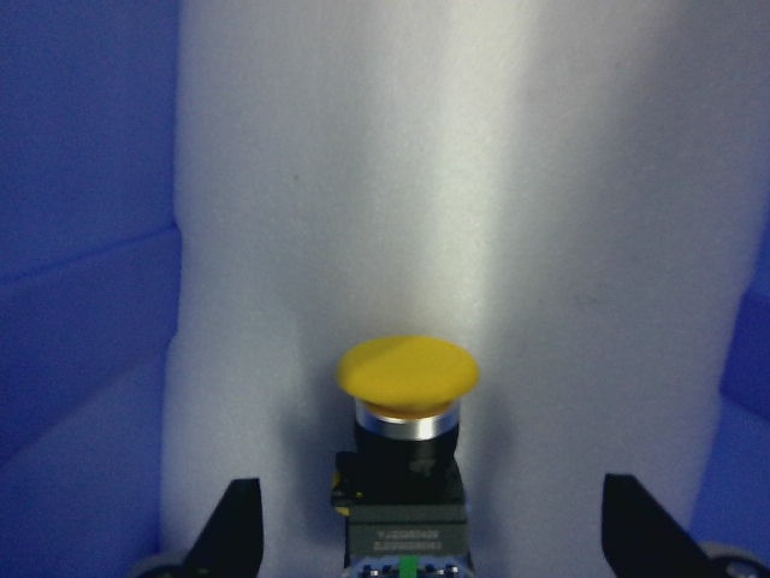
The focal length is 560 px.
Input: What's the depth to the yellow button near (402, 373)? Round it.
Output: about 15 centimeters
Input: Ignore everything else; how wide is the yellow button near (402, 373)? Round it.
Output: about 4 centimeters
